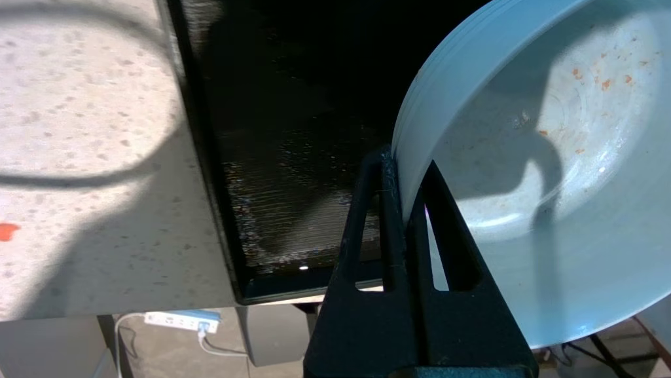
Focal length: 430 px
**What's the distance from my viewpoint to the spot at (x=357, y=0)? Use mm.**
164 mm from the camera.

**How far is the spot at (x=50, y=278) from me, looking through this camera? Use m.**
0.22 m or so.

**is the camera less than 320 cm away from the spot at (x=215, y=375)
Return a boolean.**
True

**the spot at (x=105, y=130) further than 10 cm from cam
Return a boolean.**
True

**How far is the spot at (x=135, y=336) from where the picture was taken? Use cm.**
Around 131 cm.

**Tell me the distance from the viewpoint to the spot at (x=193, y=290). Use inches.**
That's 9 in.

